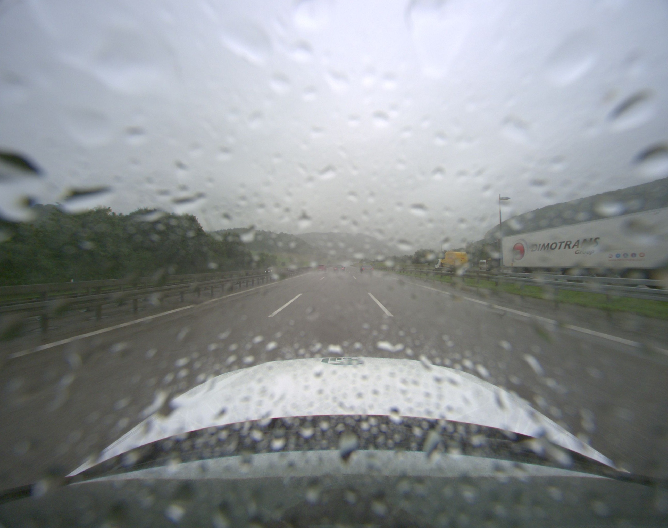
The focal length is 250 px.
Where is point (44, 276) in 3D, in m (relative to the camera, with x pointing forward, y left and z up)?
(25.39, 29.83, -1.42)

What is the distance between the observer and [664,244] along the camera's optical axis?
12.1 meters

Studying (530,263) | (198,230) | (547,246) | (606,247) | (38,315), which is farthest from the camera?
(198,230)

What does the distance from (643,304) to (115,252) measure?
4683cm

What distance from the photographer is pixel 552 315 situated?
6.83m

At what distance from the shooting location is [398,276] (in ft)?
126

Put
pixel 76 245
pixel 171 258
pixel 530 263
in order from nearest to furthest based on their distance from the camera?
pixel 530 263 < pixel 76 245 < pixel 171 258

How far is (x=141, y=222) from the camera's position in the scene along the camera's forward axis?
3981 cm

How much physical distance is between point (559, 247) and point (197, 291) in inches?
941

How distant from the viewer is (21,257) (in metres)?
23.9

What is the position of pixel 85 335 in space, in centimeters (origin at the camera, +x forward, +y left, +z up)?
(562, 568, -162)

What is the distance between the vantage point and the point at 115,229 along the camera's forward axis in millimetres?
33467

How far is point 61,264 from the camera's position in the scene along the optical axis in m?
27.5

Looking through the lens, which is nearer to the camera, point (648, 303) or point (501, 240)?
point (648, 303)

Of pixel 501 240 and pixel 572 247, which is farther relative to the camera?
pixel 501 240

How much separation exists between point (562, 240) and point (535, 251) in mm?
2483

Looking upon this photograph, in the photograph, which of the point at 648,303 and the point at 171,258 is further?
the point at 171,258

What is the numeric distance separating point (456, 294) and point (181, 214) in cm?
5373

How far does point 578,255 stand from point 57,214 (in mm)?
52019

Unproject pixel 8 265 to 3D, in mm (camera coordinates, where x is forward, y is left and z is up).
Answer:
(23171, 30601, -269)

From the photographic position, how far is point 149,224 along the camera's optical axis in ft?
134

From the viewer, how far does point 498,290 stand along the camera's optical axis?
43.3 feet

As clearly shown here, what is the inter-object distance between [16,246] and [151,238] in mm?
16388
